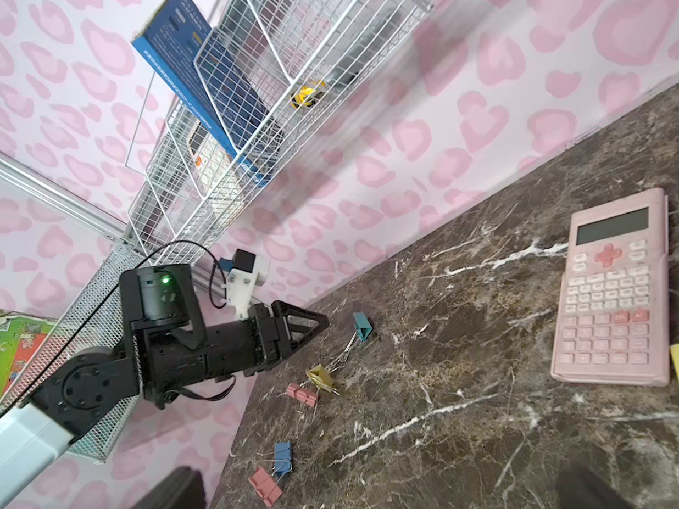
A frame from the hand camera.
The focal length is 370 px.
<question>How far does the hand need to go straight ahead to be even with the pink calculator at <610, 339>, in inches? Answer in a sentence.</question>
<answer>The forward offset of the pink calculator at <610, 339> from the gripper's fingertips along the gripper's axis is 7.0 in.</answer>
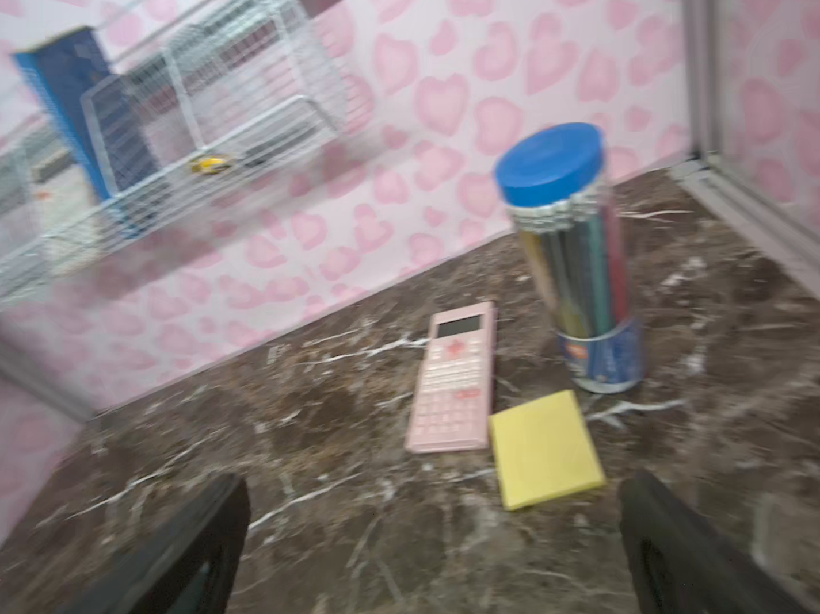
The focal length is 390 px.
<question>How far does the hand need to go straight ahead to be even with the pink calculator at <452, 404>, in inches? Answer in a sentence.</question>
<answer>The forward offset of the pink calculator at <452, 404> from the gripper's fingertips along the gripper's axis is 8.8 in.</answer>
